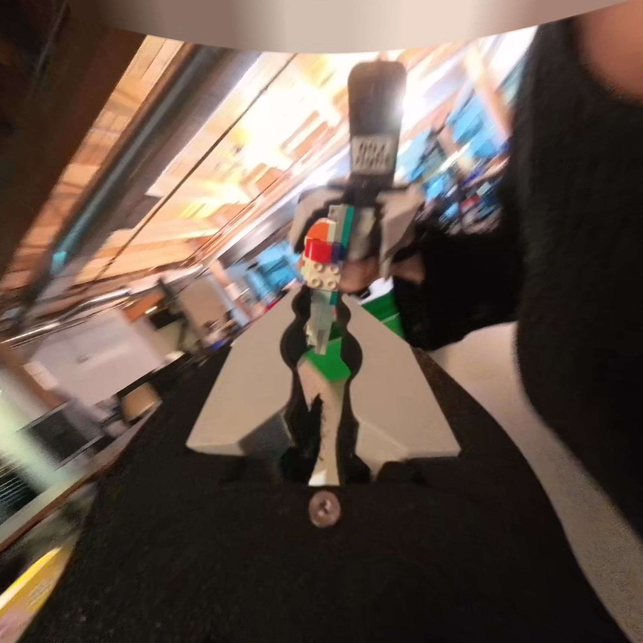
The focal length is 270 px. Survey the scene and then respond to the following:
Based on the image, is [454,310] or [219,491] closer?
[219,491]

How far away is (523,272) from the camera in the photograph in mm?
309

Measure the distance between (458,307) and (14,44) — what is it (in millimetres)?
3148

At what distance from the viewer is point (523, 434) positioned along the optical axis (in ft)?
0.932

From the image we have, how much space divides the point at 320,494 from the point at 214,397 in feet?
0.131

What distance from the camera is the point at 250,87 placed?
3.339 m

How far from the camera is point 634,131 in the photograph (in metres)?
0.112

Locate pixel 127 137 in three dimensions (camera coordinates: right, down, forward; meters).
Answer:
(-1.654, -1.569, 2.296)

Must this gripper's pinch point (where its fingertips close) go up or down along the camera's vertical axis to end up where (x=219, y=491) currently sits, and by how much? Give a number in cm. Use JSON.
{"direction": "down", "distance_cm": 4.8}

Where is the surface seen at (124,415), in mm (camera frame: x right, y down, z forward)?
(-1667, 795, 2282)

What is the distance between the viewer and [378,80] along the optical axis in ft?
0.668

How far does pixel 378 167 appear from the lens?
25.5cm

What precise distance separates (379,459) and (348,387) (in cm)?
2.0

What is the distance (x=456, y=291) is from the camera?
0.331 metres

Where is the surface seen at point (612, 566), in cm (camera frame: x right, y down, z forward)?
(18.8, 15.9, 17.5)

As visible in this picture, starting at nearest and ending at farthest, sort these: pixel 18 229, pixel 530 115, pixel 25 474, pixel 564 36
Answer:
pixel 564 36
pixel 530 115
pixel 18 229
pixel 25 474

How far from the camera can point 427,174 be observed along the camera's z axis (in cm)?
490.7

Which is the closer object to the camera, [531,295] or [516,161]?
[531,295]

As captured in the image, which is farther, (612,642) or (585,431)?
(585,431)

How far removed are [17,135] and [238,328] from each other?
10.231 ft

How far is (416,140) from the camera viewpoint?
4.876m

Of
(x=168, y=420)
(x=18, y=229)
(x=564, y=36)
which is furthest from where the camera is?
(x=18, y=229)

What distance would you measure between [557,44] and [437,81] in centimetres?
598.6

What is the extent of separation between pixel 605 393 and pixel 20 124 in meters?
3.493

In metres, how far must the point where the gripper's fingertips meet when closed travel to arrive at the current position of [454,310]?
0.252

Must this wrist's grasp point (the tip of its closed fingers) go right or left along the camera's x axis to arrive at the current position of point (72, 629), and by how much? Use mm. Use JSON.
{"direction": "left", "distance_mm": 35}

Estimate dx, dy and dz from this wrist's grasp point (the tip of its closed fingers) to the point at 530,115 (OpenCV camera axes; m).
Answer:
(0.126, -0.110, 0.011)
